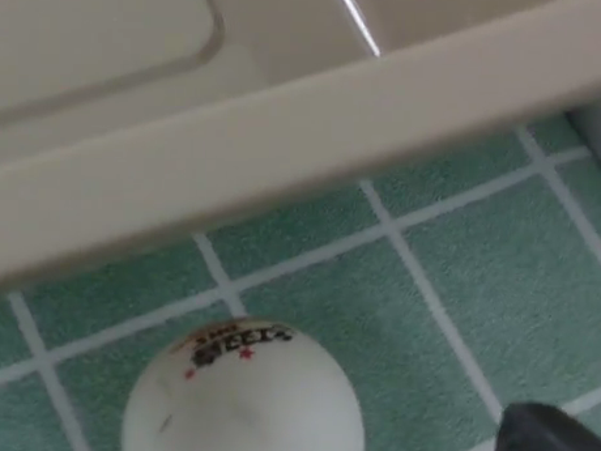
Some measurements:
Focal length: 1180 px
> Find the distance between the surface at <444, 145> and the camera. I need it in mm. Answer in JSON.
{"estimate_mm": 145}
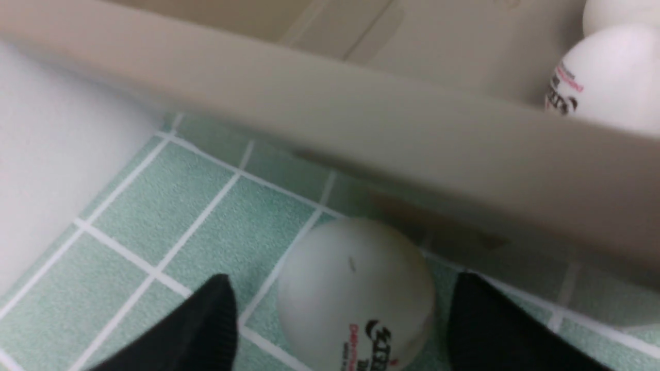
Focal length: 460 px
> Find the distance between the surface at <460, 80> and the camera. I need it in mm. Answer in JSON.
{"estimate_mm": 198}
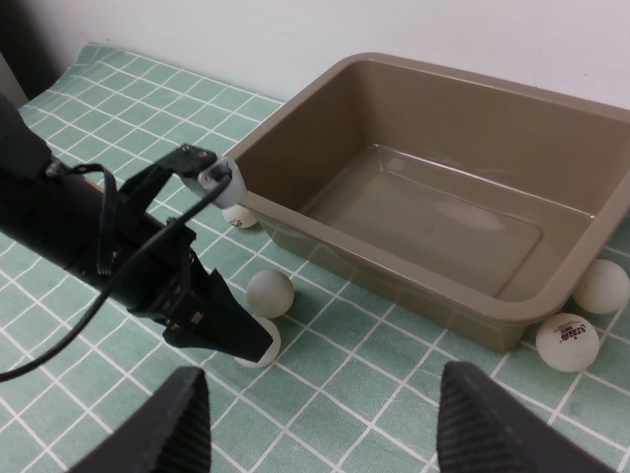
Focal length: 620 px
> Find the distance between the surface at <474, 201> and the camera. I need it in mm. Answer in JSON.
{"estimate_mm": 578}
